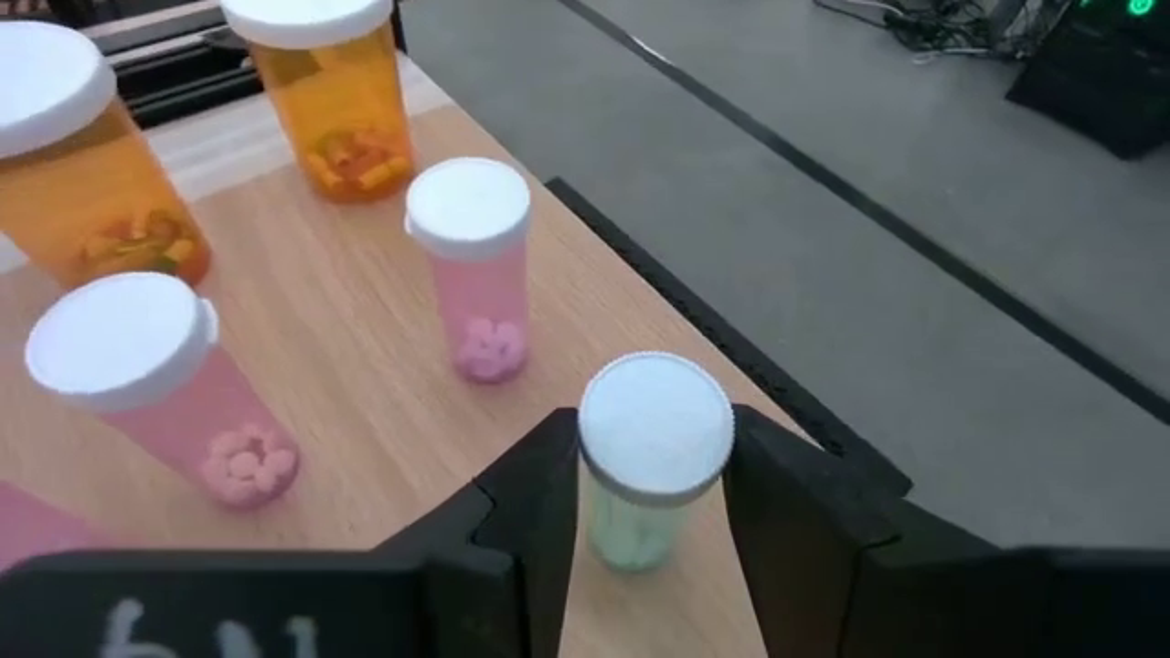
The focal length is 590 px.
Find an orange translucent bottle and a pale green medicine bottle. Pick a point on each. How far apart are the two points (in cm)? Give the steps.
Orange translucent bottle: at (319, 42), depth ≈ 16.0 cm
Pale green medicine bottle: at (655, 419), depth ≈ 9.8 cm
Difference across the image ≈ 12.6 cm
Depth difference = 16.0 − 9.8 = 6.2 cm
Total distance = √(difference across the image² + depth difference²) = √(12.6² + 6.2²) = 14.0 cm
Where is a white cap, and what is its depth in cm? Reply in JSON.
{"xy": [123, 337], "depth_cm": 10.1}
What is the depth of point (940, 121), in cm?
199.7
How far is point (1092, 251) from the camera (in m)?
1.669
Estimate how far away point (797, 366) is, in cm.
135.7
